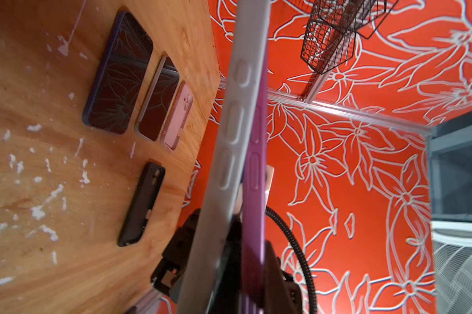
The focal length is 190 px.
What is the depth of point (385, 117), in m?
0.85
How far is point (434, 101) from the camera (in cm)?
69.1
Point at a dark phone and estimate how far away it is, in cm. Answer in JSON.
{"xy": [125, 59], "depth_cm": 26.4}
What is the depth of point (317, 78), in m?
0.70
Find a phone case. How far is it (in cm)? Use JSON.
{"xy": [177, 119], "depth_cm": 46.5}
